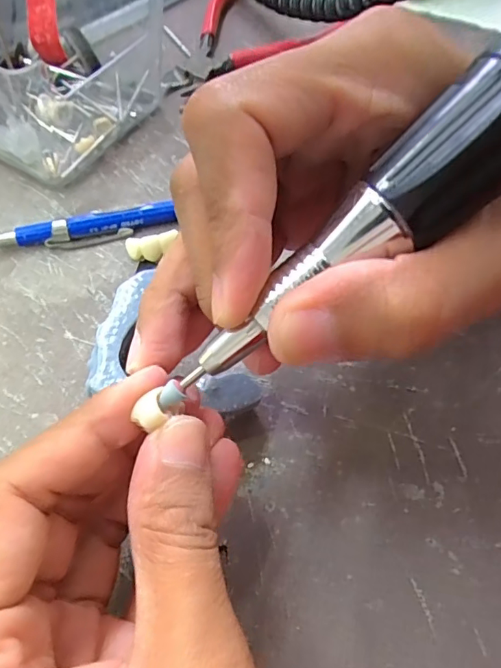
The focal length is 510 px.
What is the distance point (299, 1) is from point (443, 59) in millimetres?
209

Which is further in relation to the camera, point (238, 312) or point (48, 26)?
point (48, 26)

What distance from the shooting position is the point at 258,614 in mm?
152

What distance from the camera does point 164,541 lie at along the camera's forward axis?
105 mm

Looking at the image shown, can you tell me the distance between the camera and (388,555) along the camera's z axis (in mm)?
164

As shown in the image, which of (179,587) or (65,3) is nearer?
(179,587)

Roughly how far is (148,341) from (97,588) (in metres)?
0.068

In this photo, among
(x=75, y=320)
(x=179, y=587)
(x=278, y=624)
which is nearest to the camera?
(x=179, y=587)

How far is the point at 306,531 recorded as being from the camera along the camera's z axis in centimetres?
16.6

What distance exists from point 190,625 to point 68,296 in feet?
0.489

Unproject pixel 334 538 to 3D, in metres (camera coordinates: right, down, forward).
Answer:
(0.027, 0.066, 0.165)

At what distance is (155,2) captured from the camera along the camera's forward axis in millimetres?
234

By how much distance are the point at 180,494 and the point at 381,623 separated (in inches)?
3.34

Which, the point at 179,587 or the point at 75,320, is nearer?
the point at 179,587

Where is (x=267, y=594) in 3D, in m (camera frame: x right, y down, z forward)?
(0.005, 0.080, 0.155)

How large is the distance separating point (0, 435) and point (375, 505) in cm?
13.2

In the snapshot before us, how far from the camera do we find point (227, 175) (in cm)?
10.5

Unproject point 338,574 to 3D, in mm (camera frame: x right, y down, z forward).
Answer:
(27, 75, 160)

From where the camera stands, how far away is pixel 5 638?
9.3cm

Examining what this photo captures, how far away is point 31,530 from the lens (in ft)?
0.338

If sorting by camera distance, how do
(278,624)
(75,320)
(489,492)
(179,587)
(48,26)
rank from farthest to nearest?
(48,26)
(75,320)
(489,492)
(278,624)
(179,587)

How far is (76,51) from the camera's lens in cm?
25.6

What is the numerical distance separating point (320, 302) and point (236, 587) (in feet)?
0.327
